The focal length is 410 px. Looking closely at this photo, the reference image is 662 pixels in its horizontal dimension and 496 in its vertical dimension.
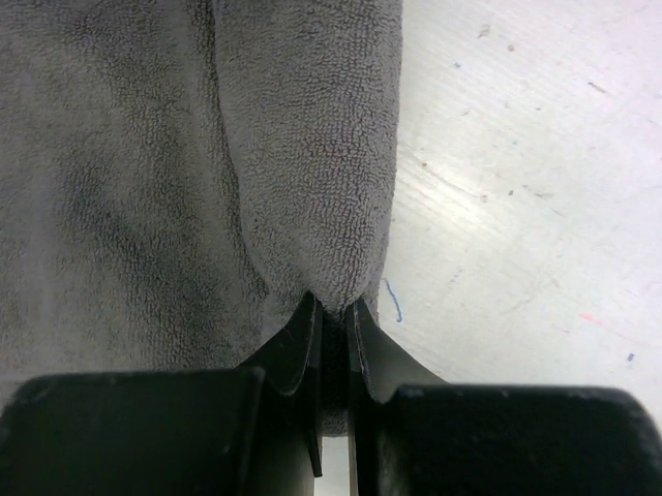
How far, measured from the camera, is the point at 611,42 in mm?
196

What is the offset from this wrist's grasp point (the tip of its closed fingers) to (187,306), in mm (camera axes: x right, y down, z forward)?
(-69, 6, 38)

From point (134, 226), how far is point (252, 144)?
74mm

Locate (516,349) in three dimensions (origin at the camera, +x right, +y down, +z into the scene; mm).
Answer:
(92, 49, 210)

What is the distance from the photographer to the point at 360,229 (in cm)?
13.2

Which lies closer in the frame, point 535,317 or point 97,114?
point 97,114

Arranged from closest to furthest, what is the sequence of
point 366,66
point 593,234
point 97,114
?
point 366,66 < point 97,114 < point 593,234

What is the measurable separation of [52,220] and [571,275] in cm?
25.1

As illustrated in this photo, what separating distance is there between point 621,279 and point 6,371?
0.30 metres

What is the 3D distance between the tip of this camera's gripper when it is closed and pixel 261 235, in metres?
0.04

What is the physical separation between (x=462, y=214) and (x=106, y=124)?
0.17 meters

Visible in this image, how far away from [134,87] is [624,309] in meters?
0.27

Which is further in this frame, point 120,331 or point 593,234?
point 593,234

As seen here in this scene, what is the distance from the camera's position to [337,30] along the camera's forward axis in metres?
0.14

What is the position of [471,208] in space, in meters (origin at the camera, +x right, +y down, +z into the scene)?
(0.064, -0.023, 0.199)

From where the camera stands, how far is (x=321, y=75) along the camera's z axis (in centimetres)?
13.9

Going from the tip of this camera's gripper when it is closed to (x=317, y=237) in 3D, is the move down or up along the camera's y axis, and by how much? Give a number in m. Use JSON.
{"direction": "up", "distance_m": 0.024}

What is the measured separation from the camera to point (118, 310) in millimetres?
185

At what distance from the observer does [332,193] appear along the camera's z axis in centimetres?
13.4

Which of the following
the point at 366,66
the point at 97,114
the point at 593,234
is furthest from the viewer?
the point at 593,234

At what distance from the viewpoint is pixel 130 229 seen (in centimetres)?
18.4

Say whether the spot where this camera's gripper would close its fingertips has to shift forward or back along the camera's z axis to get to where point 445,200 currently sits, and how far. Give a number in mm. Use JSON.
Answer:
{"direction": "forward", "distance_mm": 48}

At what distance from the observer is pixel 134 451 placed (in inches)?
1.19

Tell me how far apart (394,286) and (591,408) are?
168 mm

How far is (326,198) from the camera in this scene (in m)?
0.14

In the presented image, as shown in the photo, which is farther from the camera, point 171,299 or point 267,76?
point 171,299

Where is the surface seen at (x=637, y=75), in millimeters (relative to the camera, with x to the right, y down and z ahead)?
(148, -88, 199)
